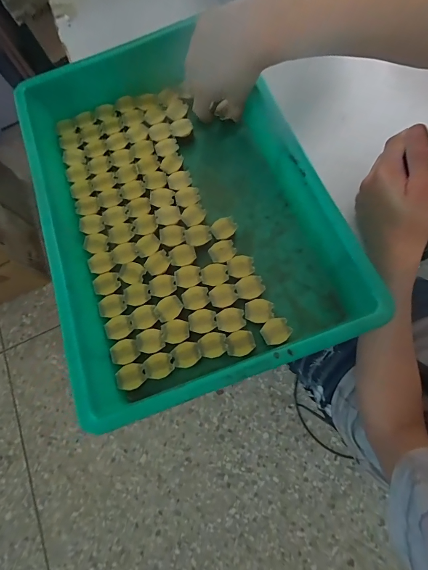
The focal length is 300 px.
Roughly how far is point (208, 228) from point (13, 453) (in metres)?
1.183

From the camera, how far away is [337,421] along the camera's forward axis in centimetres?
47.5

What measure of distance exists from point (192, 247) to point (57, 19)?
1.685 ft

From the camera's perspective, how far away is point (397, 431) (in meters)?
0.341

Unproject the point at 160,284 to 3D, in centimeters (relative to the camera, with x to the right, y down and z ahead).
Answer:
(-6.1, -0.1, 34.4)

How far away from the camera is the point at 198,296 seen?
1.099 ft

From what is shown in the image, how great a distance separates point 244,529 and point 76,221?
1.033m

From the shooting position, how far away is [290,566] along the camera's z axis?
89.3 centimetres

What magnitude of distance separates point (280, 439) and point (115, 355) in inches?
33.11

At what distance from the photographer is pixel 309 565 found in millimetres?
890

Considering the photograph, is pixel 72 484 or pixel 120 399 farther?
pixel 72 484

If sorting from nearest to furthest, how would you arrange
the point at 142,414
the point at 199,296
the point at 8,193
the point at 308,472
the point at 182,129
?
the point at 142,414 → the point at 199,296 → the point at 182,129 → the point at 308,472 → the point at 8,193

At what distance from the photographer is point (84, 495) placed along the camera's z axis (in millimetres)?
993

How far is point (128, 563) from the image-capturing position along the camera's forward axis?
95.5 centimetres

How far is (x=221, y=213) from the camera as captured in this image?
0.384 m

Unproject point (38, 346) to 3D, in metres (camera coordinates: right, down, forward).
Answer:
(-0.671, 0.234, 1.152)

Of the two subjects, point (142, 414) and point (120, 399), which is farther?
point (120, 399)

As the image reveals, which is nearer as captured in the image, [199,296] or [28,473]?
[199,296]

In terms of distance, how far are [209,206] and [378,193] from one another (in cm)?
19.3

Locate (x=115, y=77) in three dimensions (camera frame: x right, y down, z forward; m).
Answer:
(-0.133, -0.280, 0.402)

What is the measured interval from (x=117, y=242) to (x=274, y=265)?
19.1cm

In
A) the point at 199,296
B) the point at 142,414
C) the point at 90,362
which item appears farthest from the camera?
the point at 199,296

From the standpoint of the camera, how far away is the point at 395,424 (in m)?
0.344
